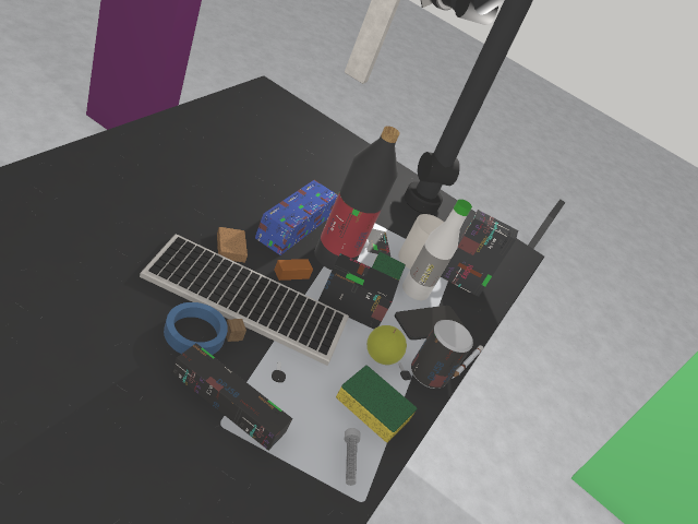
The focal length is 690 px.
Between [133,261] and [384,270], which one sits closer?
[133,261]

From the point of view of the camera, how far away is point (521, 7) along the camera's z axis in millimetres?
1384

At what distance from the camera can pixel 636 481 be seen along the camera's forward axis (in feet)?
7.169

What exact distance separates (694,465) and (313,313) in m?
1.452

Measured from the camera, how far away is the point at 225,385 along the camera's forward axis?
3.379ft

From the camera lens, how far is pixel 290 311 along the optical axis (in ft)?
4.027

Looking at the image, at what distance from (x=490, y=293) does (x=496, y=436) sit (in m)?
1.015

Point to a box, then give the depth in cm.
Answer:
(296,217), 135.7 cm

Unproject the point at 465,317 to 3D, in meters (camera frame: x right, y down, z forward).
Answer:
(0.240, 0.114, 1.420)

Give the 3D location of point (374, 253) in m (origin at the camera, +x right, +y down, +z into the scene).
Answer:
(0.055, -0.018, 1.473)

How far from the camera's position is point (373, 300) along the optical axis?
1257mm

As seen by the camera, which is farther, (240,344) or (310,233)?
(310,233)

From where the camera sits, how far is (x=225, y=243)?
1.296 meters

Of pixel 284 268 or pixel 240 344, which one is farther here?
pixel 284 268

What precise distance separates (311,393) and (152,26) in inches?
74.13

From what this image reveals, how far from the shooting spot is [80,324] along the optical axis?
3.505 ft

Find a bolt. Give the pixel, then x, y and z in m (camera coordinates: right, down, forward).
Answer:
[351,454], at (0.004, 0.292, 1.042)

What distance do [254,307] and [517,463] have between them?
144.1cm

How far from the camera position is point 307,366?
1.168m
